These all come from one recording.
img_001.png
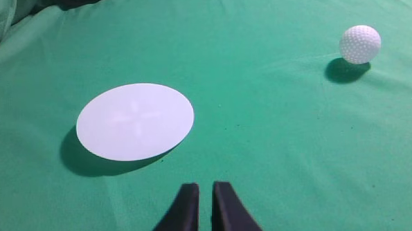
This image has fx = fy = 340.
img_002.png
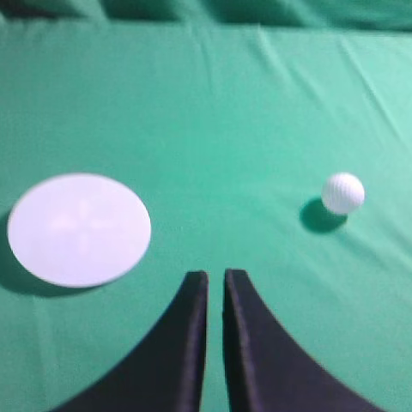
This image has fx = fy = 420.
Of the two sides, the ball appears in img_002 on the right.
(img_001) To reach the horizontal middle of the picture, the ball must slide left.
